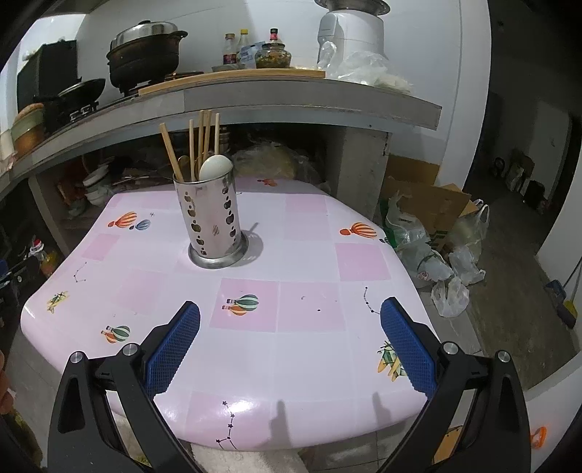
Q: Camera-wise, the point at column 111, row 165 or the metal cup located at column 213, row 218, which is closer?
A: Depth-wise, of the point at column 111, row 165 and the metal cup located at column 213, row 218, the nearer is the metal cup located at column 213, row 218.
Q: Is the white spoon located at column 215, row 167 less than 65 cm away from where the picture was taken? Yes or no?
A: Yes
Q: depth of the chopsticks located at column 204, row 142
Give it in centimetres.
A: The distance between the lens and the chopsticks located at column 204, row 142 is 31.1 cm.
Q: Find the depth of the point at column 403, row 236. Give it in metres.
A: The point at column 403, row 236 is at a depth of 0.690 m.
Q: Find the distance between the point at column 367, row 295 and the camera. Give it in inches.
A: From where the picture was taken, the point at column 367, row 295 is about 13.5 in away.
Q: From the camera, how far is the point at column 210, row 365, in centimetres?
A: The distance between the lens and the point at column 210, row 365 is 24.7 cm.
